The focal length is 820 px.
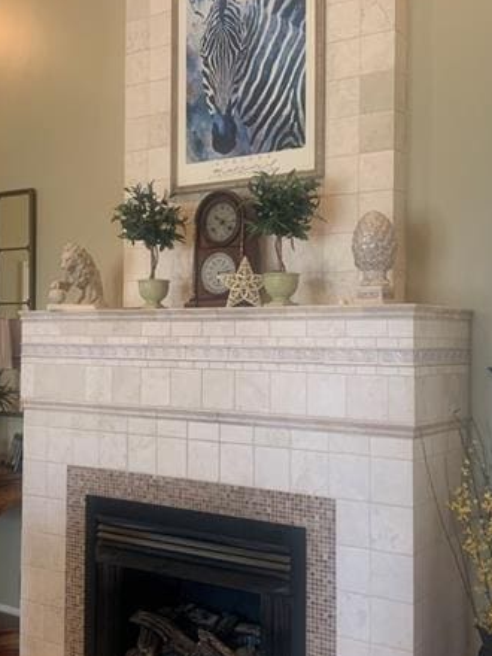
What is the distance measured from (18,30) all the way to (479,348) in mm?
2893

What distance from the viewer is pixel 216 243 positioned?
132 inches

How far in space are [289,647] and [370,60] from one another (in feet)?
7.10

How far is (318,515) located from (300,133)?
4.84ft

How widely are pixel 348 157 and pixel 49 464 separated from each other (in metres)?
1.78

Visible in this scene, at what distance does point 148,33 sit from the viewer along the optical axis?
145 inches

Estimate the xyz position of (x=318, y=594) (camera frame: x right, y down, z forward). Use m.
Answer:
(0.25, 0.91, 2.84)

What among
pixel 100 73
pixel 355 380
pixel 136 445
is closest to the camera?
pixel 355 380

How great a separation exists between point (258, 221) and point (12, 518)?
7.44 ft

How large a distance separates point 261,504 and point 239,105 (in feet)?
5.38

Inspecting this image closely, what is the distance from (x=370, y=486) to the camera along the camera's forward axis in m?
2.73

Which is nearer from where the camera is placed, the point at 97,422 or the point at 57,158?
the point at 97,422

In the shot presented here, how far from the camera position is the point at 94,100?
3.93 m

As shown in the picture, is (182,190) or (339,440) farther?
(182,190)

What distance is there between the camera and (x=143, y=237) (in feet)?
10.9

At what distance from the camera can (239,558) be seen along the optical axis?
296cm

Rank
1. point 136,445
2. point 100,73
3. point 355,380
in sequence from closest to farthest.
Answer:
1. point 355,380
2. point 136,445
3. point 100,73

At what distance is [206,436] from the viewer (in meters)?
3.06

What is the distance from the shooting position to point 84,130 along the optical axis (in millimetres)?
3965

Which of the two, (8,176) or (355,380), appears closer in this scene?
(355,380)

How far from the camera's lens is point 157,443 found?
318 cm

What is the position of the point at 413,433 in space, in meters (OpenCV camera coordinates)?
(0.54, 0.34, 2.66)

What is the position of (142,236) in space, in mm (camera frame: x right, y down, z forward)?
(-426, -377, 3328)
